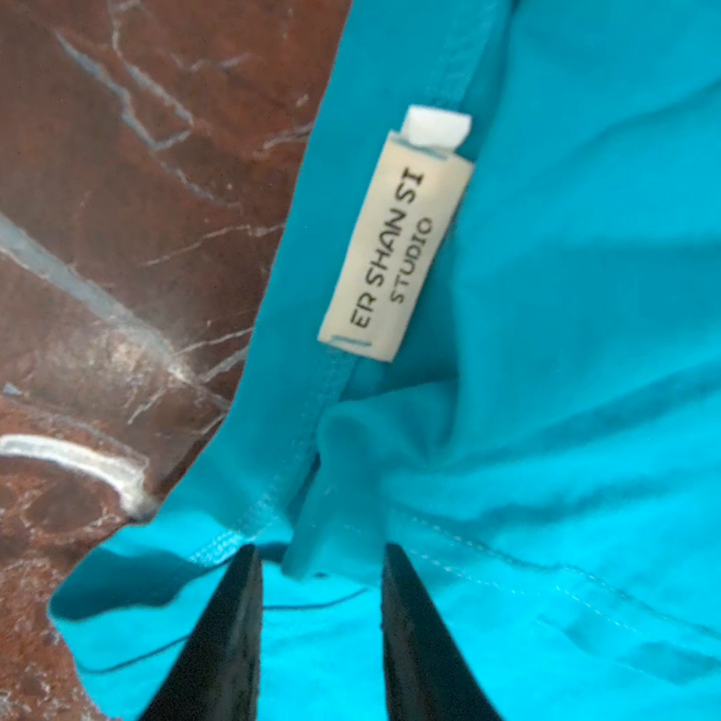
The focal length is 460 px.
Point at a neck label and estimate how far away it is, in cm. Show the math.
Position in the image: (398, 242)
Edges: (352, 353), (432, 148)
Apparent size = sqrt((432 - 352)**2 + (353 - 148)**2) = 220 px
True size ~ 3.8 cm
Distance from the camera = focal length * true size / apparent size = 460 * 3.8 / 220 = 7.9 cm
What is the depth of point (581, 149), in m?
0.076
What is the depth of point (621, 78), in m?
0.072
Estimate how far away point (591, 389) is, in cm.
8.7
